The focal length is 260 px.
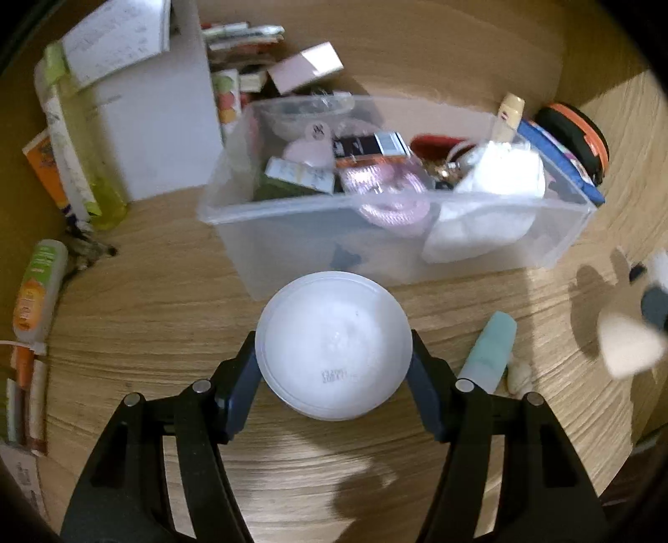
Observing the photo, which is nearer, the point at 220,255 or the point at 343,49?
the point at 220,255

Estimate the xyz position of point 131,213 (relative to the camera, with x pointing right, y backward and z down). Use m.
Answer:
(-0.212, -0.203, -0.059)

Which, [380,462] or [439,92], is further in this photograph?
[439,92]

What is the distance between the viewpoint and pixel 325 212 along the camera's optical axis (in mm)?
98

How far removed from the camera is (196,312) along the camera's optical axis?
0.469 feet

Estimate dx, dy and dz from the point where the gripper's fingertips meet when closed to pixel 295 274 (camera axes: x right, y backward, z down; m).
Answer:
(-0.019, -0.003, -0.032)

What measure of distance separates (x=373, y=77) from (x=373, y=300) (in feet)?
1.05

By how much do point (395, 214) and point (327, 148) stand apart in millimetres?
110

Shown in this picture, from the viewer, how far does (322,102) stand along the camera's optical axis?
0.623ft

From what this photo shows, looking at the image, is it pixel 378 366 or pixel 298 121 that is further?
pixel 298 121

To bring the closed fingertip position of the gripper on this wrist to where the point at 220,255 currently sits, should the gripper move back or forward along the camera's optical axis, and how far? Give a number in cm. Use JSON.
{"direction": "forward", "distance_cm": 4.1}

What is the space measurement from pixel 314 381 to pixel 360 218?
66 millimetres

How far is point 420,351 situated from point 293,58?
27.4cm

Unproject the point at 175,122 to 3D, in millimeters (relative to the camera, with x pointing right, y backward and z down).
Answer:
(-142, -169, -132)

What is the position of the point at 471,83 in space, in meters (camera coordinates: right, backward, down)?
(0.215, -0.275, -0.289)

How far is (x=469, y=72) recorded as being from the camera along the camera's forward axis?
0.26 metres

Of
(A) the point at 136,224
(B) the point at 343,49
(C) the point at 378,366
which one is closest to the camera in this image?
(C) the point at 378,366

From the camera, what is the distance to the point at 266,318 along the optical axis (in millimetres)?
102

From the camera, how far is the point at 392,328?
101 millimetres

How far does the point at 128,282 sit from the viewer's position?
0.500ft

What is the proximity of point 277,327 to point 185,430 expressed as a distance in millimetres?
55

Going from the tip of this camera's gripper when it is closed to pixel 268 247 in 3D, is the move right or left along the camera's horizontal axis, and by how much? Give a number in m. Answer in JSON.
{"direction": "left", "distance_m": 0.028}

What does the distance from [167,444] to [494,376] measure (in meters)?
0.18

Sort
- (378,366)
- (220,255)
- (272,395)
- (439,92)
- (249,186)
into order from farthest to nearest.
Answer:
(439,92) → (220,255) → (249,186) → (272,395) → (378,366)

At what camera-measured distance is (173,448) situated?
0.09m

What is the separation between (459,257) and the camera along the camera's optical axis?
5.76 inches

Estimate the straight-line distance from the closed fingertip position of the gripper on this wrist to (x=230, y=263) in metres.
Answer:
0.09
